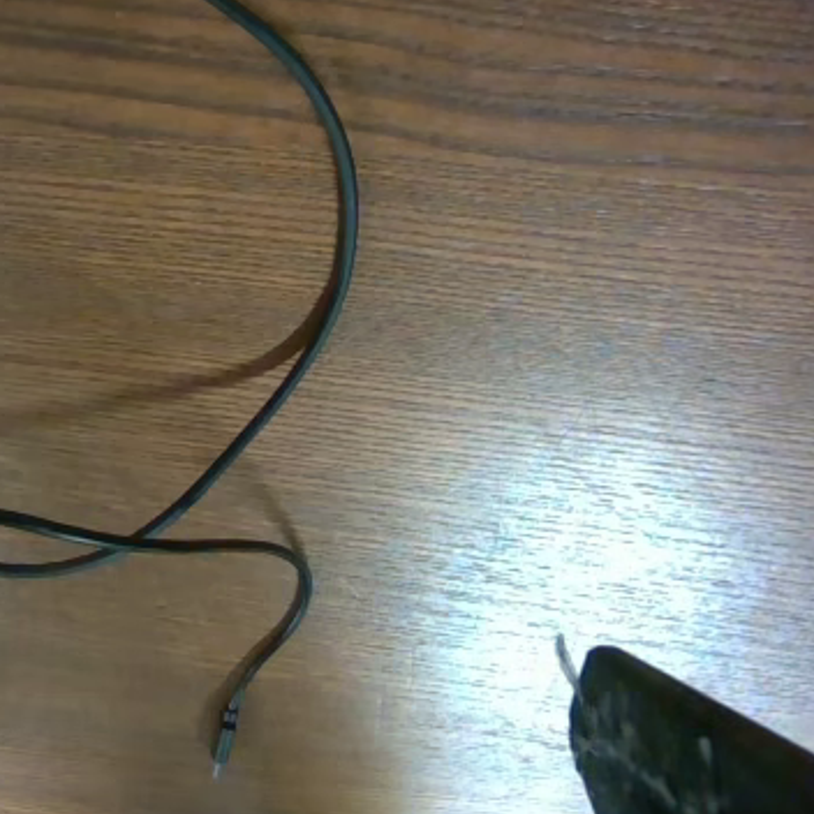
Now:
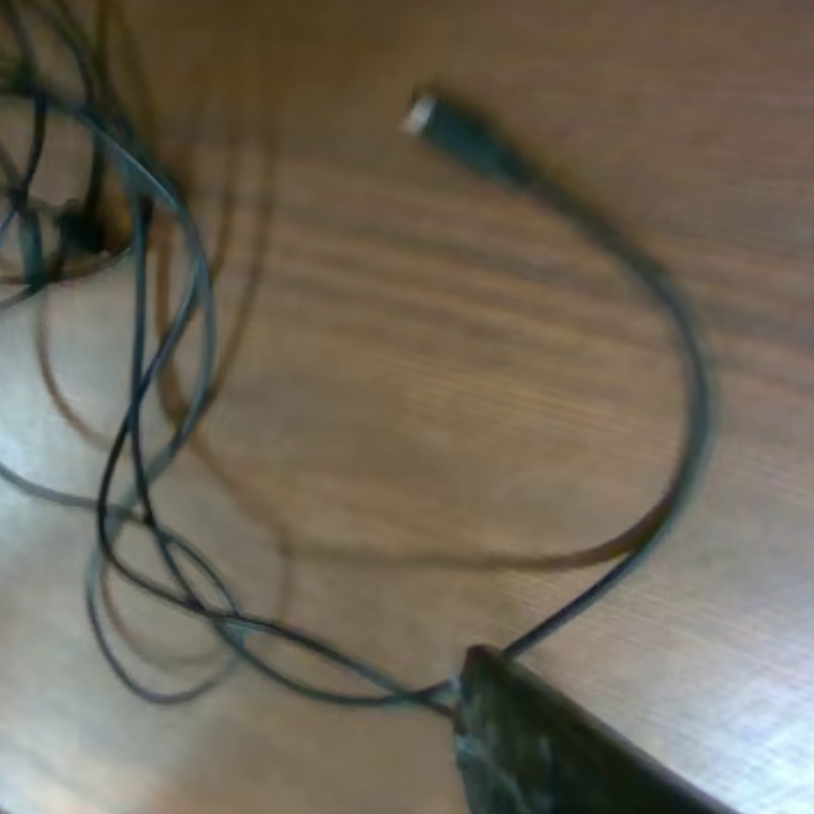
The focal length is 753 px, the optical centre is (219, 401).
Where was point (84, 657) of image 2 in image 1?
out of view
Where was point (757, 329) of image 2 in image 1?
[383, 82]
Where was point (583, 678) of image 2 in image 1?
[288, 476]
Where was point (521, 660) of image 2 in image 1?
[227, 474]
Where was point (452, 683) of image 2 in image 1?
[167, 515]
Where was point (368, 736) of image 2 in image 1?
[104, 598]
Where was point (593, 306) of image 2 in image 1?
[228, 81]
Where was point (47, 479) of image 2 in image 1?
out of view
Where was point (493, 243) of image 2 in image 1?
[112, 21]
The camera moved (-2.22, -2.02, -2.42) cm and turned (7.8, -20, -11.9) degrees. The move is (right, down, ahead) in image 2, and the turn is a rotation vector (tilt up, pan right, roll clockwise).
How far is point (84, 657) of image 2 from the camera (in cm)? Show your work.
Match in image 1: out of view, so can't triangulate
Estimated depth ≈ 33.5 cm
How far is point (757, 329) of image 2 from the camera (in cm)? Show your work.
Match in image 1: (383, 82)
Lens distortion: small
Corrected for the turn = (383, 82) rotated by (-7.8, 20, 11.9) degrees = (741, 229)
Parallax in y = 229 − 329 = -100 px
Pixels from centre = 229 − 401 = -172 px
Depth = (focal length × move down − pixels from centre × move ahead) / parallax = (753 × (-2.02) − (-172) × (-2.42)) / (-100) = (-1521.06 − 416.24) / (-100) = -1937.3 / (-100) = 19.4 cm
